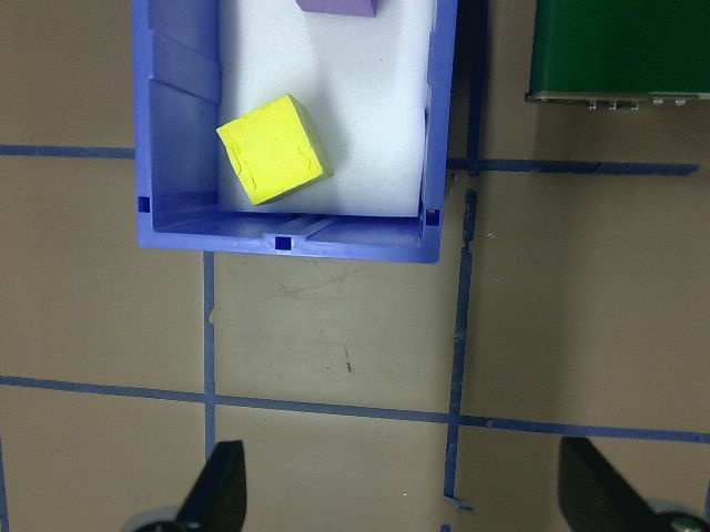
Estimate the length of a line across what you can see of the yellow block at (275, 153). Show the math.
True size ≈ 6.4 cm
Edges: (256, 107), (292, 192)
Size in pixels = sqrt((292 - 256)^2 + (192 - 107)^2) = 92 px
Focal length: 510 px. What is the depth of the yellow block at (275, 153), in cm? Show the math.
Depth = focal length * true size / size in pixels = 510 * 6.4 / 92 = 35.5 cm
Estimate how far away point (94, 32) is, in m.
0.457
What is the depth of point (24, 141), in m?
0.483
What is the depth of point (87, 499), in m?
0.544
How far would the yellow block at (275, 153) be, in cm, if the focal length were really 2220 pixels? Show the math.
Depth = focal length * true size / size in pixels = 2220 * 6.4 / 92 = 154.4 cm
